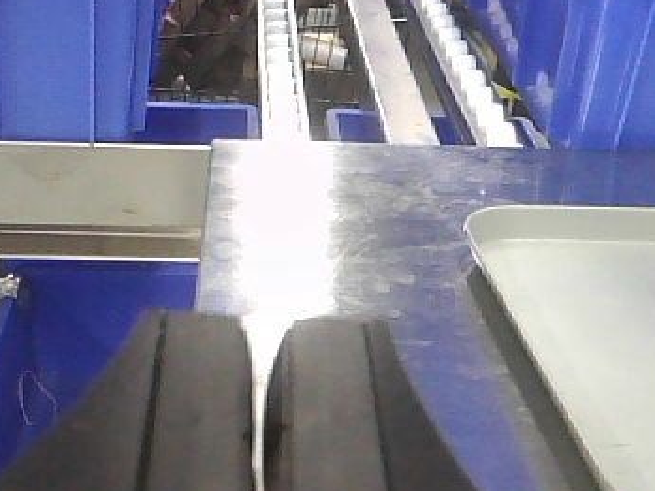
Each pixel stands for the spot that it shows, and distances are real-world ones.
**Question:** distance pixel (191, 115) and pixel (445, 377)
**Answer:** around 46.2 in

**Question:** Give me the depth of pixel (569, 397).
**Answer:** around 14.9 in

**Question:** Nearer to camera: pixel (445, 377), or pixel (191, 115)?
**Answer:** pixel (445, 377)

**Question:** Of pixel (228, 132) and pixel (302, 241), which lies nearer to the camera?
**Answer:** pixel (302, 241)

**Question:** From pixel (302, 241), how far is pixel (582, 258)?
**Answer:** around 5.5 in

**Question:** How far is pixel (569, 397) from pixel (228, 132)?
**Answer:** around 46.9 in

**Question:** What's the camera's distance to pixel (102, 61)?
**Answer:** around 23.1 in

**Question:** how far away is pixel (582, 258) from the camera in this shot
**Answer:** around 19.2 in

